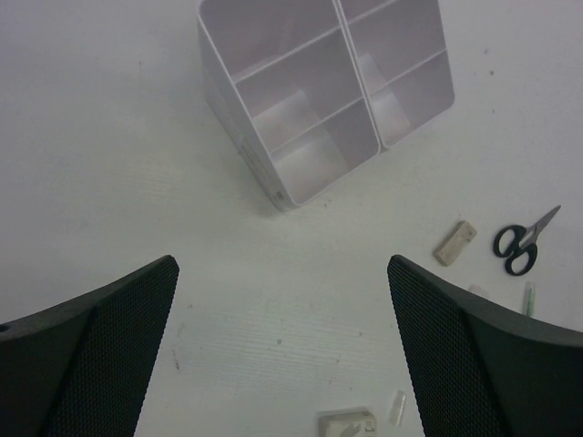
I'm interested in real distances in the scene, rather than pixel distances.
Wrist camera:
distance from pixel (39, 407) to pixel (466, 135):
0.45 meters
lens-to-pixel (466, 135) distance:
0.41 meters
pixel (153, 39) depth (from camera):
0.34 meters
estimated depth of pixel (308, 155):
0.36 meters
